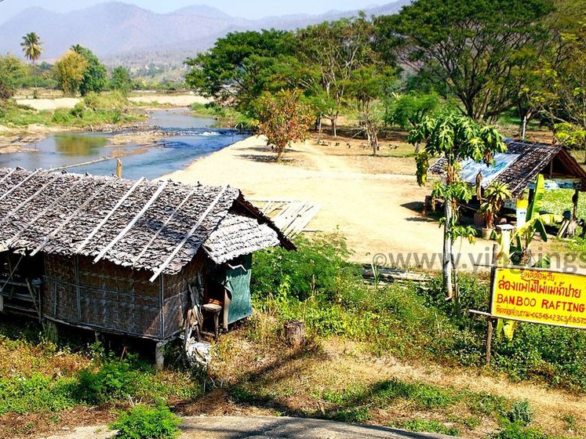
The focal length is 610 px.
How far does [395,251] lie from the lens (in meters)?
16.9

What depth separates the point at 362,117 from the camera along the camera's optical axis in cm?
4236

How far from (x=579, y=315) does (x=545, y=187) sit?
9731mm

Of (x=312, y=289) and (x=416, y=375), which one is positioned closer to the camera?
(x=416, y=375)

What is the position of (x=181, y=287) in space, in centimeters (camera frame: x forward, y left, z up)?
(1057, 190, -116)

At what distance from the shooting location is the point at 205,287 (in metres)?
11.3

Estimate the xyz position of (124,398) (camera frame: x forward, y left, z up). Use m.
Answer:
(9.37, 2.54, -2.70)

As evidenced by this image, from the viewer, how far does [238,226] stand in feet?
36.2

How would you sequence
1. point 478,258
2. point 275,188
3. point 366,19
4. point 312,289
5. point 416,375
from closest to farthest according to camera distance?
point 416,375
point 312,289
point 478,258
point 275,188
point 366,19

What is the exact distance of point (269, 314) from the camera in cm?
1185

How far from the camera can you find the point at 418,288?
13.0 metres

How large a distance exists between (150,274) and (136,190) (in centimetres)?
184

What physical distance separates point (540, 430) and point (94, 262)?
683 cm

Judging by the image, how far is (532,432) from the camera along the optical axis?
809 cm

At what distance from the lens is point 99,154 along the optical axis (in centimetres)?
4232

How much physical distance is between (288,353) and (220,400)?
1.70 metres

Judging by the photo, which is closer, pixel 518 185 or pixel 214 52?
pixel 518 185

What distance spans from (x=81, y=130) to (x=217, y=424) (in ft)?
175

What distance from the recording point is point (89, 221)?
35.0 feet

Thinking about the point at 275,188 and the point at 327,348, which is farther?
the point at 275,188

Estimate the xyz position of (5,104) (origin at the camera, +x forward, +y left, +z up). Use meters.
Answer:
(62.70, 29.08, 11.66)

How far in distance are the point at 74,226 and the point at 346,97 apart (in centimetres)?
3527

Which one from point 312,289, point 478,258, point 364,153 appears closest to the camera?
point 312,289
